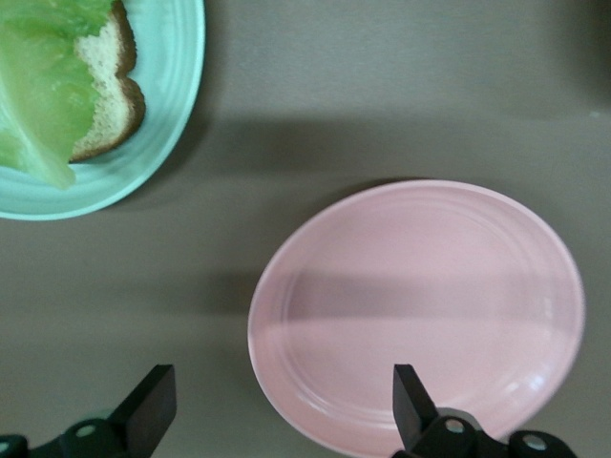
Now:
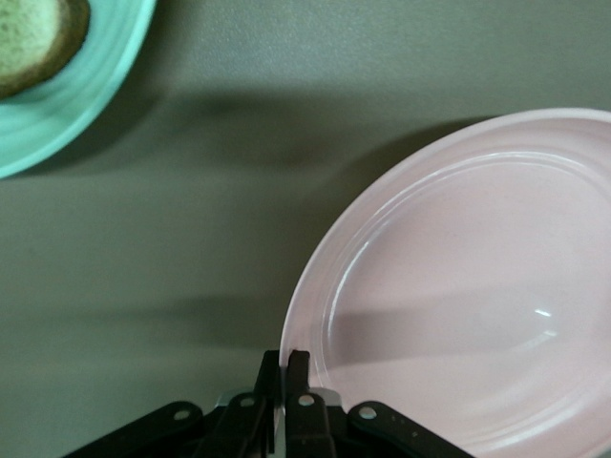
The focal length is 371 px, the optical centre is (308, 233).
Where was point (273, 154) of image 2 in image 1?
[261, 203]
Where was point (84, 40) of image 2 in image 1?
[139, 127]
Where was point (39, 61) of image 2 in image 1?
[111, 142]
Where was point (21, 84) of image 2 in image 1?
[97, 154]
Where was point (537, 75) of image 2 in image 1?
[446, 161]
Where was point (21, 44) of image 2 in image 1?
[101, 131]
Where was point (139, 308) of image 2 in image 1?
[158, 307]
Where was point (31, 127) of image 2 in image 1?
[99, 180]
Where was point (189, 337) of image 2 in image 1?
[193, 331]
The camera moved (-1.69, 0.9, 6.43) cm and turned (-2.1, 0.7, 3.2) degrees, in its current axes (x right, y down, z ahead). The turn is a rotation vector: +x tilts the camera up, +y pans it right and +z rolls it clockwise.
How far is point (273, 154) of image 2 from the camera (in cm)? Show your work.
Match in image 1: (261, 203)
Lens distortion: small
With the camera's turn undone = (261, 203) rotated by (2.1, -0.7, -3.2) degrees = (254, 192)
Disparity in y = 192 - 154 = 38 px
Pixels from centre = 192 - 233 = -41 px
Depth = (focal length * move down - pixels from centre * move ahead) / disparity = (371 * 0.9 - (-41) * 6.43) / 38 = (333.9 - (-263.63)) / 38 = 597.53 / 38 = 15.7 cm
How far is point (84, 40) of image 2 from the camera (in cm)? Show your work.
Match in image 1: (139, 127)
Lens distortion: small
With the camera's turn undone = (139, 127) rotated by (2.1, -0.7, -3.2) degrees = (125, 121)
Disparity in y = 121 - 40 = 81 px
Pixels from centre = 121 - 233 = -112 px
Depth = (focal length * move down - pixels from centre * move ahead) / disparity = (371 * 0.9 - (-112) * 6.43) / 81 = (333.9 - (-720.16)) / 81 = 1054.06 / 81 = 13.0 cm
